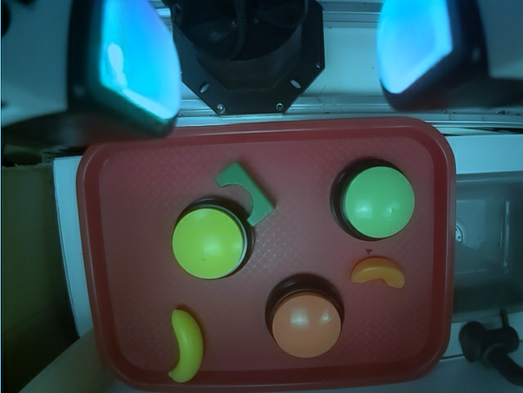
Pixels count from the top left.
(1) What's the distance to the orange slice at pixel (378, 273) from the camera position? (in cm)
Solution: 29.1 centimeters
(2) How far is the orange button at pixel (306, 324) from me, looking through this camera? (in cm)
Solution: 27.4 centimeters
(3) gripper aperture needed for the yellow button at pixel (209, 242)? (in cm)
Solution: 7.4 centimeters
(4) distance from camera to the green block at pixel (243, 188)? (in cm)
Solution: 29.5 centimeters
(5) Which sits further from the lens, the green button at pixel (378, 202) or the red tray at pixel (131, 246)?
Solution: the red tray
